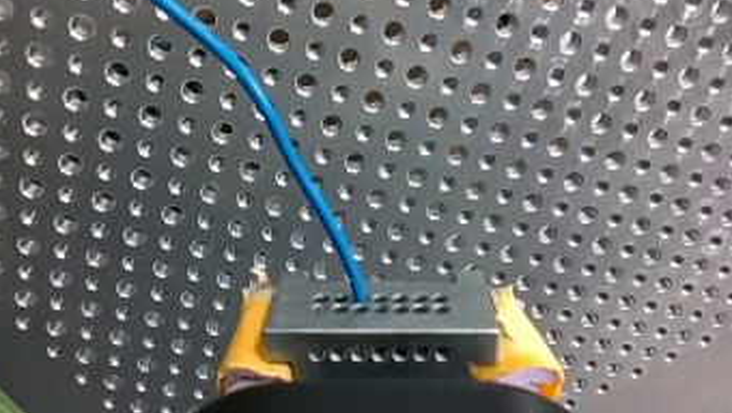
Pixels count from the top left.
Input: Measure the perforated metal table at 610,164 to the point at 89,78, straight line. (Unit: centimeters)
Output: 22.4 cm
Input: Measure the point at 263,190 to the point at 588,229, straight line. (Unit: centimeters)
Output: 15.4 cm
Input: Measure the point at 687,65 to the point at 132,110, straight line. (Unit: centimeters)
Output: 22.9 cm
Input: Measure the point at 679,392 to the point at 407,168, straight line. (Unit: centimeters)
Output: 21.7 cm
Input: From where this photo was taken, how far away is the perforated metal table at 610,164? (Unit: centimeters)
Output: 29.6 cm
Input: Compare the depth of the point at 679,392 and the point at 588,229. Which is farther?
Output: the point at 679,392
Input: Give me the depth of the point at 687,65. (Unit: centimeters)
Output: 27.5 cm
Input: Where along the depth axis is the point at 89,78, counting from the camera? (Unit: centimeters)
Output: 25.2 cm
